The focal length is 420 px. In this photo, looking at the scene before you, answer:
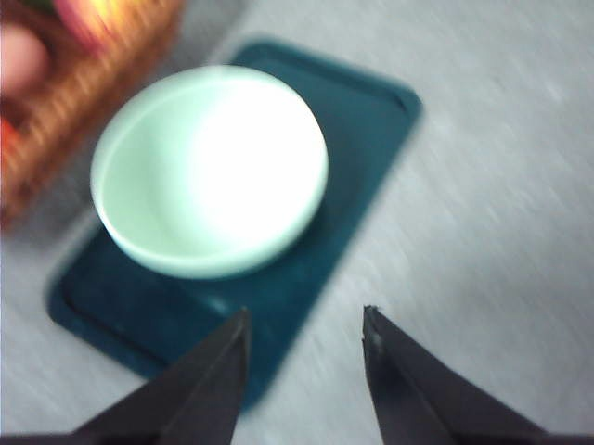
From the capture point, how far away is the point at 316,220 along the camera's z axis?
0.936ft

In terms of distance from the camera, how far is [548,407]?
236 mm

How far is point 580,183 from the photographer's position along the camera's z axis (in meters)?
0.286

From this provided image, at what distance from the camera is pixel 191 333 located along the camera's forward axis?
0.262 meters

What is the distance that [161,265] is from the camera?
0.747 feet

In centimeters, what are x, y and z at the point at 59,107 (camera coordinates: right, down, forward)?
(-14.9, -7.0, 25.7)

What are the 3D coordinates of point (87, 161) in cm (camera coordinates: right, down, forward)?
(-16.4, -4.5, 31.9)

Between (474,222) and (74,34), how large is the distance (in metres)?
0.326

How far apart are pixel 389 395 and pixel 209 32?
34.9cm

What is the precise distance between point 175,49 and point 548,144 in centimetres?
30.2

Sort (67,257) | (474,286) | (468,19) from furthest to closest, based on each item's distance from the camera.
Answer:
(468,19) → (67,257) → (474,286)

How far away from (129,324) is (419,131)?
0.240m

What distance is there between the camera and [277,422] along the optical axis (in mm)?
243

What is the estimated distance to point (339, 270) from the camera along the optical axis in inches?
10.80

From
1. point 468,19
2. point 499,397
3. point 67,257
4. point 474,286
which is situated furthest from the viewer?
point 468,19

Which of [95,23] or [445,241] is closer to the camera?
[445,241]

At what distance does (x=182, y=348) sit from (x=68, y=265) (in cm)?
10.0

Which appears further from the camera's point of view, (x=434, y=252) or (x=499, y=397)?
(x=434, y=252)

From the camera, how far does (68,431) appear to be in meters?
0.247

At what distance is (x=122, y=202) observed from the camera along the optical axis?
0.240m

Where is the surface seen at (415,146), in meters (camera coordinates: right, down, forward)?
(0.080, -0.054, 0.305)

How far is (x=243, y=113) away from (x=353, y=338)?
0.155m
